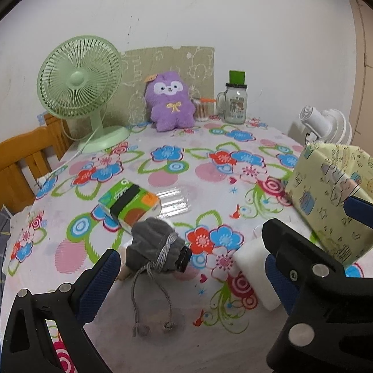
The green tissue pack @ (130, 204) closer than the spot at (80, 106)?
Yes.
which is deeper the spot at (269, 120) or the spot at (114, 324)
The spot at (269, 120).
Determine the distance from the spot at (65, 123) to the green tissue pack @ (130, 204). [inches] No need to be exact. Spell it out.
Twenty-one inches.
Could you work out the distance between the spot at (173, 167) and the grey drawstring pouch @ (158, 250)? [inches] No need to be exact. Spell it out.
Eight inches.
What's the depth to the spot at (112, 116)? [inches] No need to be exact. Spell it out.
Twenty-two inches.
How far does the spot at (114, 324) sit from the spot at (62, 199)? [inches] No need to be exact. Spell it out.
Ten inches.
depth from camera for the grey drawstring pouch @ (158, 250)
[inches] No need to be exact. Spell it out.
Six inches.
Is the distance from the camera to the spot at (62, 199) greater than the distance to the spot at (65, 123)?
No.
